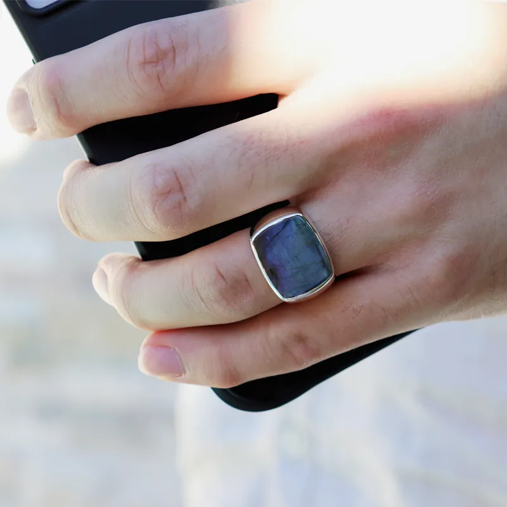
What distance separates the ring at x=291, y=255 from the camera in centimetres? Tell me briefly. It's roughly 22.3cm from the lens.
